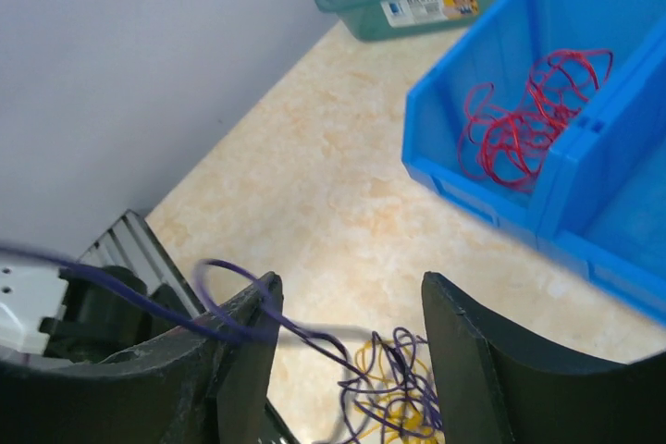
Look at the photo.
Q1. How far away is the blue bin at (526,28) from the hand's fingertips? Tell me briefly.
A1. The blue bin at (526,28) sits 383 mm from the gripper's fingertips.

